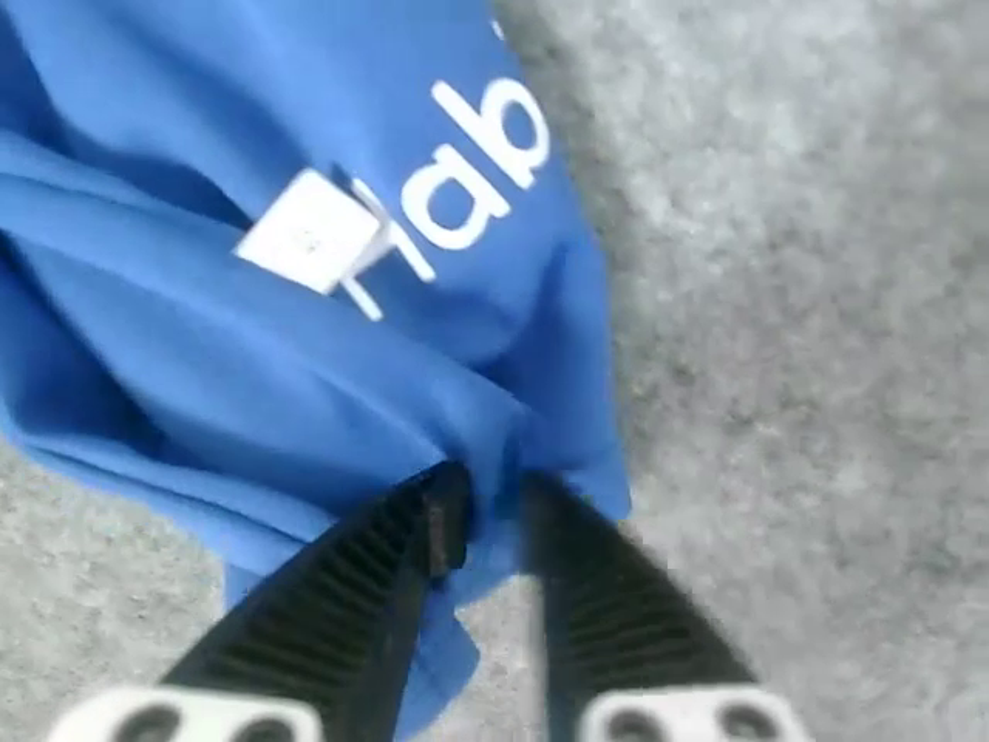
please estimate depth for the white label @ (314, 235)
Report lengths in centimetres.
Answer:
12.0 centimetres.
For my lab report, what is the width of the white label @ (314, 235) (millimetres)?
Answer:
17 millimetres.
